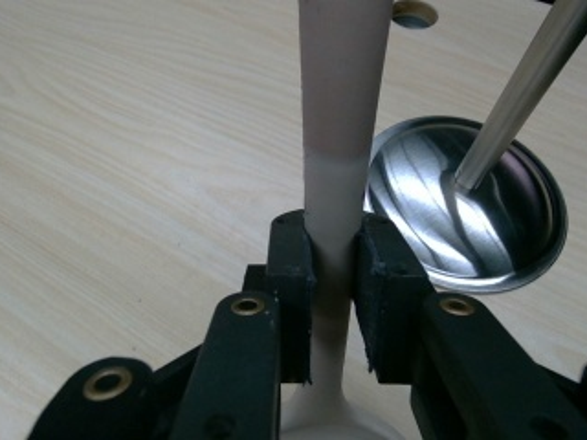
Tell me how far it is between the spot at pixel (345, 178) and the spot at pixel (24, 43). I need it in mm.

422 millimetres

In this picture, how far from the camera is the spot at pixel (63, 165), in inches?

11.7 inches

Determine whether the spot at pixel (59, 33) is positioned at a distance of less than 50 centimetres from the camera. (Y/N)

Y

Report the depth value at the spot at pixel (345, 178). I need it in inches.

3.1 inches

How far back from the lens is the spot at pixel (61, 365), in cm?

22.6 centimetres

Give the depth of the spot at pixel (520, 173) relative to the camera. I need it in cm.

28.6 centimetres

